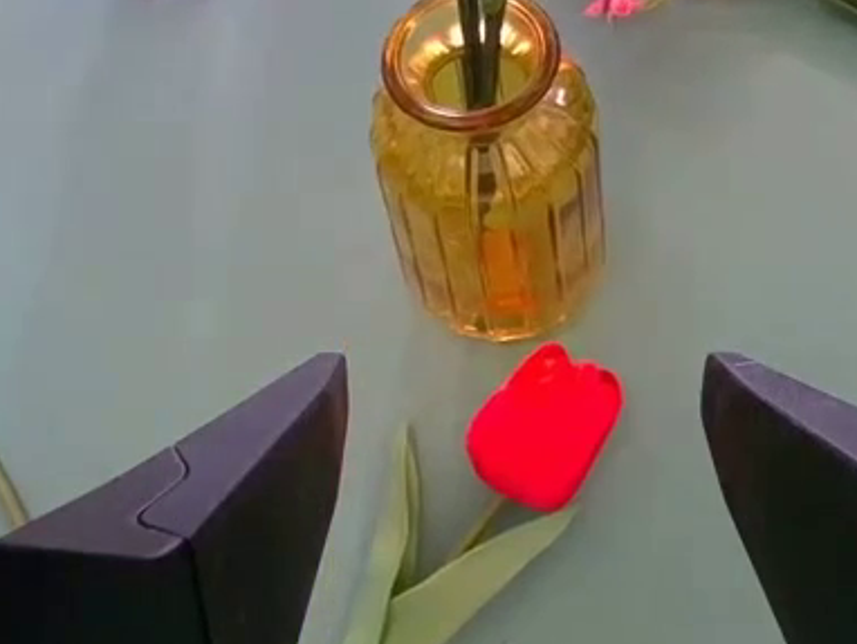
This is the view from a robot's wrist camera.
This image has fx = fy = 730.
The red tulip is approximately 36 mm in width.
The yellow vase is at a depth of 165 mm.
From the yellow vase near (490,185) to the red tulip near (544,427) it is 82 mm.
